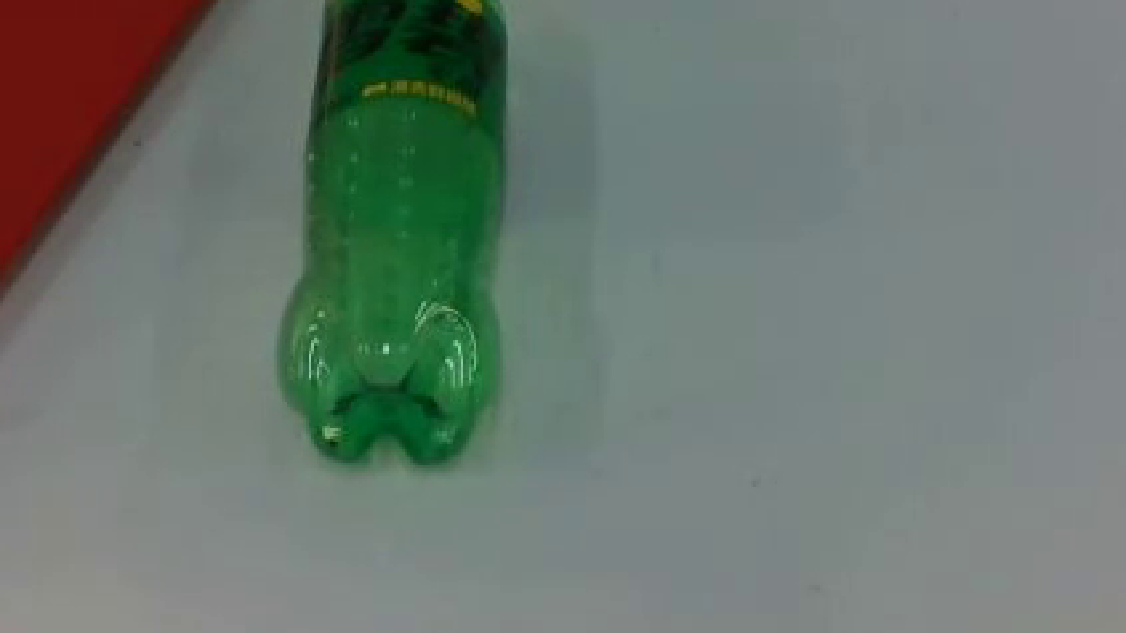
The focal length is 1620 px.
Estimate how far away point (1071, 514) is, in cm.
45.2
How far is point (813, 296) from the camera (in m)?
0.504
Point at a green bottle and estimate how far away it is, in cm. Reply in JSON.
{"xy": [387, 347], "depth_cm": 43.9}
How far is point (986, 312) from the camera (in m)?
0.499
